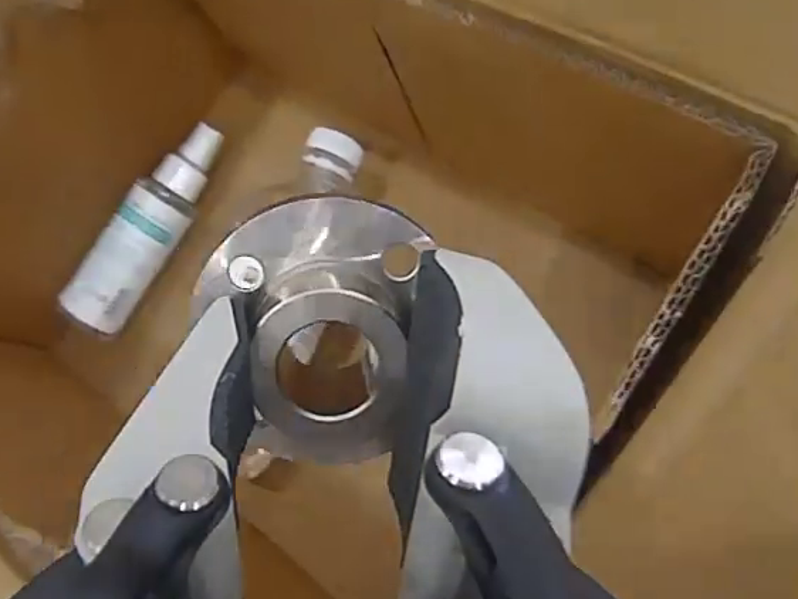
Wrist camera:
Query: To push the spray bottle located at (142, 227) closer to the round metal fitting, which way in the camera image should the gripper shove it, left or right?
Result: right
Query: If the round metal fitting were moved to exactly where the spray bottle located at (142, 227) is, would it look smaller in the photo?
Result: yes
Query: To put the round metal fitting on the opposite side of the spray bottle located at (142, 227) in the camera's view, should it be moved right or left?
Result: left
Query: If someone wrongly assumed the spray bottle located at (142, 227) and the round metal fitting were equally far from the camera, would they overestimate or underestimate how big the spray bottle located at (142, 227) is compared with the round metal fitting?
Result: underestimate
